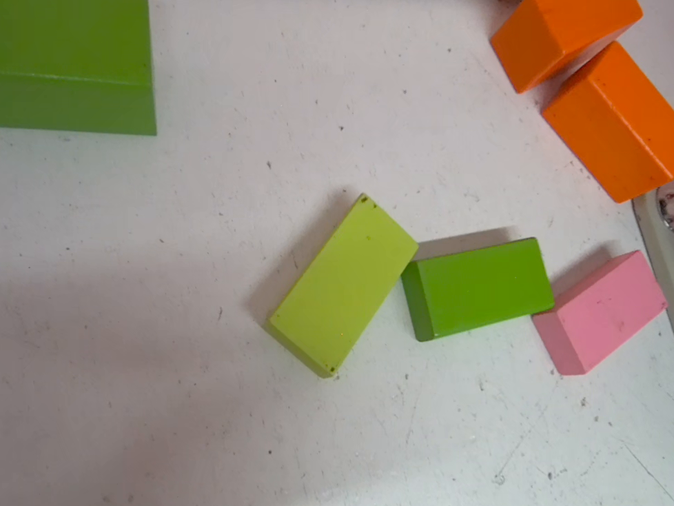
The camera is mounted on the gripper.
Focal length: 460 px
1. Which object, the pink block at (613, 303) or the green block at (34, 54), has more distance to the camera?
pink block
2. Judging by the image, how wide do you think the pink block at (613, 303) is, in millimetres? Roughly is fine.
31
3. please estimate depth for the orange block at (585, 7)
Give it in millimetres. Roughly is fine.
203
